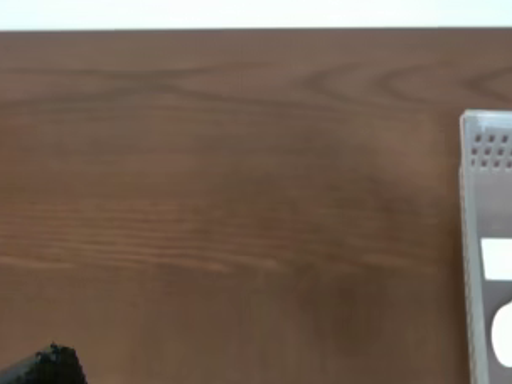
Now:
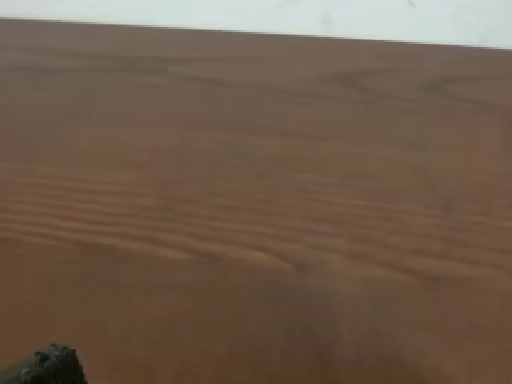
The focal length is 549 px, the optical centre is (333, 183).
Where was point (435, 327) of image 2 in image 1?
[378, 303]
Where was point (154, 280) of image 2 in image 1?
[211, 287]
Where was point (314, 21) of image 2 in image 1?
[284, 17]
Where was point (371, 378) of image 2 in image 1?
[342, 340]
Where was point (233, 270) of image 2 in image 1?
[257, 275]
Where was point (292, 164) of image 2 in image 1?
[283, 180]
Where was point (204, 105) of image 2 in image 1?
[211, 125]
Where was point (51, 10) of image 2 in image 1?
[61, 22]
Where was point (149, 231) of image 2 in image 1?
[199, 250]
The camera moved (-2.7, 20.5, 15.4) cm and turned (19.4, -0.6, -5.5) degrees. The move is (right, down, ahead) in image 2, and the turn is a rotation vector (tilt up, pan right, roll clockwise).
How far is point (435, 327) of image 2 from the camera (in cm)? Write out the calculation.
Same point in image 1: (378, 303)
Lens distortion: small
Corrected for the turn = (378, 303) rotated by (-19.4, 0.6, 5.5) degrees = (368, 527)
Parallax in y = 527 - 327 = 200 px
Pixels from centre = 527 - 183 = 344 px
Depth = (focal length · move down - pixels from centre · move ahead) / parallax = (549 · 20.5 - 344 · 15.4) / 200 = (11254.5 - 5297.6) / 200 = 5956.9 / 200 = 29.8 cm
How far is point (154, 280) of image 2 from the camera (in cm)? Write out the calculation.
Same point in image 1: (211, 287)
Lens distortion: small
Corrected for the turn = (211, 287) rotated by (-19.4, 0.6, 5.5) degrees = (181, 486)
Parallax in y = 486 - 280 = 206 px
Pixels from centre = 486 - 183 = 303 px
Depth = (focal length · move down - pixels from centre · move ahead) / parallax = (549 · 20.5 - 303 · 15.4) / 206 = (11254.5 - 4666.2) / 206 = 6588.3 / 206 = 32.0 cm
